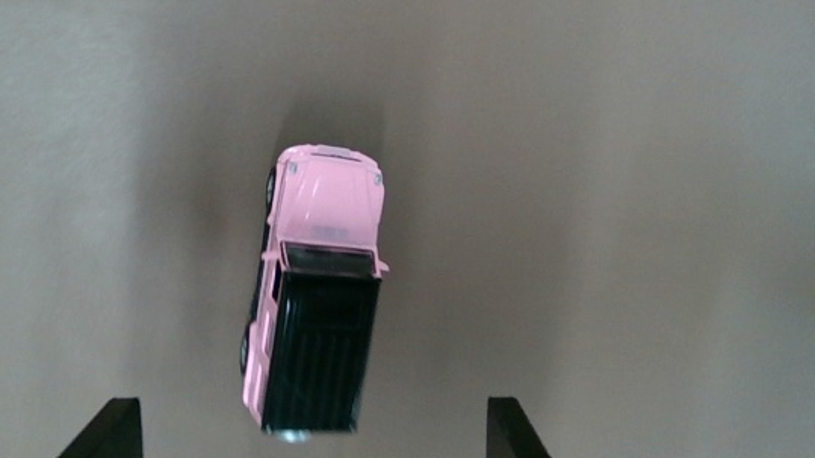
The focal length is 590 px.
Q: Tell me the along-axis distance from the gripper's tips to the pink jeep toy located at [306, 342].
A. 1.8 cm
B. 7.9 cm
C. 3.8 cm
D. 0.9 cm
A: B
